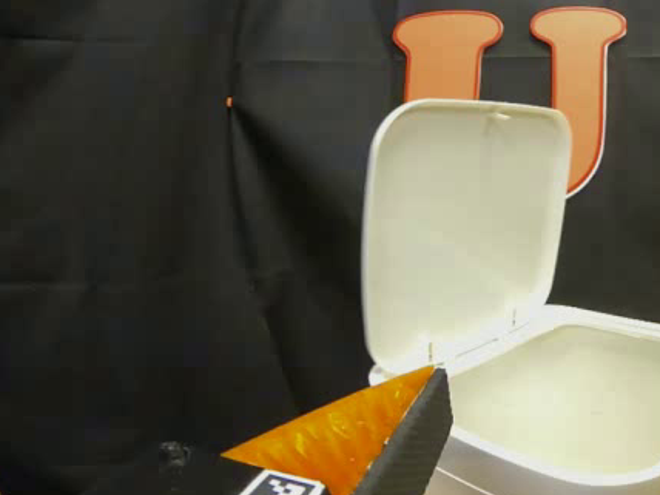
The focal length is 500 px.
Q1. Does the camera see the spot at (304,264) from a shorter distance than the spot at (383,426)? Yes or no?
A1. no

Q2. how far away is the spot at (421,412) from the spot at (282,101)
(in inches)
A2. Roughly 23.5 inches.

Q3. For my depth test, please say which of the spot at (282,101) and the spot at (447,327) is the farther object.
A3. My answer is the spot at (282,101).

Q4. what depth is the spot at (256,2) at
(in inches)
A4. That's 25.3 inches.

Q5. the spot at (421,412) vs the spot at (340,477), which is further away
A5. It would be the spot at (421,412).

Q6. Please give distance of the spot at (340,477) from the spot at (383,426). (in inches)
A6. Best guess: 1.0 inches.

